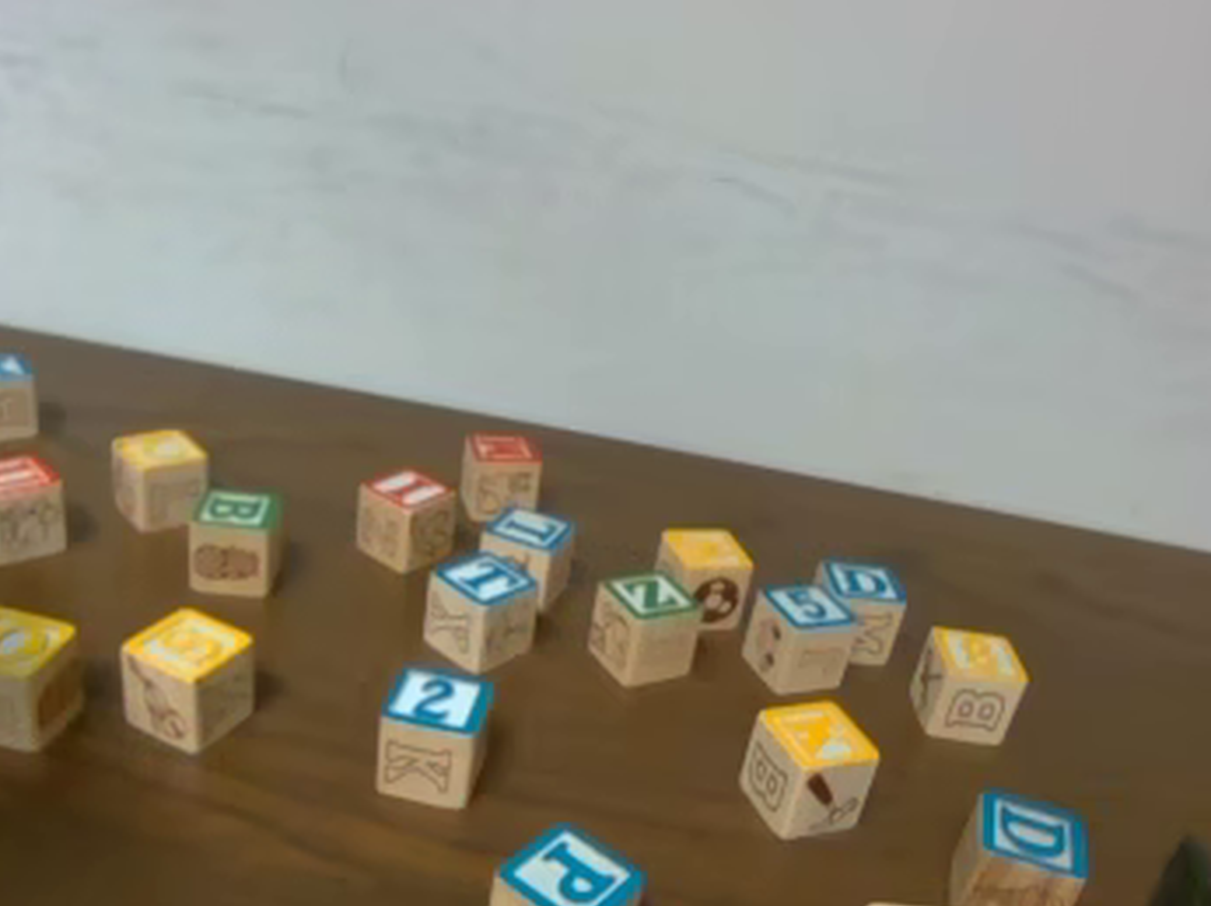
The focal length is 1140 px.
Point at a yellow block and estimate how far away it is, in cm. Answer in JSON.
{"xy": [187, 645], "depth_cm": 36.0}
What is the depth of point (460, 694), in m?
0.358
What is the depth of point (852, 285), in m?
0.565
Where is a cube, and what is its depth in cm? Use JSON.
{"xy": [15, 687], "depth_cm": 33.7}
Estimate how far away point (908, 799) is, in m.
0.395
